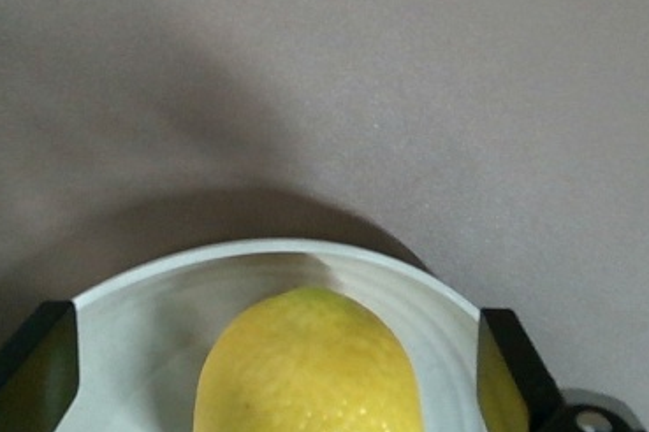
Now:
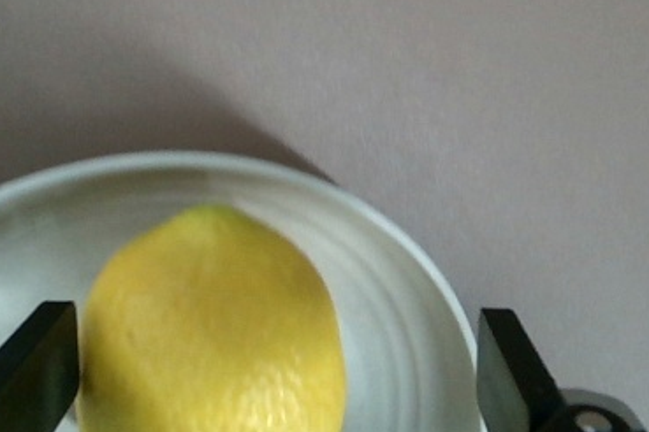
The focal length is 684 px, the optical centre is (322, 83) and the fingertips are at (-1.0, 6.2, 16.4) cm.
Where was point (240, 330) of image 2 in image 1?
[341, 408]
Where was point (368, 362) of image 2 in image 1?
[440, 419]
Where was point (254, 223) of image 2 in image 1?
[351, 305]
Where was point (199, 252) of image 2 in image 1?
[305, 334]
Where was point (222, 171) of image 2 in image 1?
[320, 255]
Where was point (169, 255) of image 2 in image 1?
[279, 335]
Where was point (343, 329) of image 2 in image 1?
[424, 401]
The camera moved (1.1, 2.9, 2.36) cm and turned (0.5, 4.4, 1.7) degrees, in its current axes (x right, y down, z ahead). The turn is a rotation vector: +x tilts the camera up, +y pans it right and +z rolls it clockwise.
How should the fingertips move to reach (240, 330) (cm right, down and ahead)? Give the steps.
Match in image 1: (341, 408)
Lens distortion: small
Without the rotation = (341, 408) rotated by (-0.5, -4.4, -1.7) degrees = (298, 416)
Parallax in y = 416 - 330 = 86 px
Pixels from centre = 416 - 83 = 333 px
Depth = (focal length · move down - pixels from centre · move ahead) / parallax = (684 · 2.9 - 333 · 2.36) / 86 = (1983.6 - 785.88) / 86 = 1197.72 / 86 = 13.9 cm
Right of the camera = (x - centre x) · depth / focal length = (240 - 322) · 13.9 / 684 = -1.7 cm
Down from the camera = (y - centre y) · depth / focal length = (330 - 83) · 13.9 / 684 = 5.0 cm
Offset = (right, down, depth) - fingertips = (-1.7, 5.0, 13.9) - (-1.0, 6.2, 16.4) = (-0.7, -1.2, -2.5) cm
Would closing now pinch that exact spot? maybe
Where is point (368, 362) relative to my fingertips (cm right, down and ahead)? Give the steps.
Match in image 1: (440, 419)
Lens distortion: small
Without the rotation = (440, 419) rotated by (-0.5, -4.4, -1.7) degrees = (397, 420)
Parallax in y = 420 - 362 = 58 px
Pixels from centre = 420 - 83 = 337 px
Depth = (focal length · move down - pixels from centre · move ahead) / parallax = (684 · 2.9 - 337 · 2.36) / 58 = (1983.6 - 795.32) / 58 = 1188.28 / 58 = 20.5 cm
Right of the camera = (x - centre x) · depth / focal length = (368 - 322) · 20.5 / 684 = 1.4 cm
Down from the camera = (y - centre y) · depth / focal length = (362 - 83) · 20.5 / 684 = 8.4 cm
Offset = (right, down, depth) - fingertips = (1.4, 8.4, 20.5) - (-1.0, 6.2, 16.4) = (2.4, 2.2, 4.1) cm
Would closing now pinch that exact spot? no
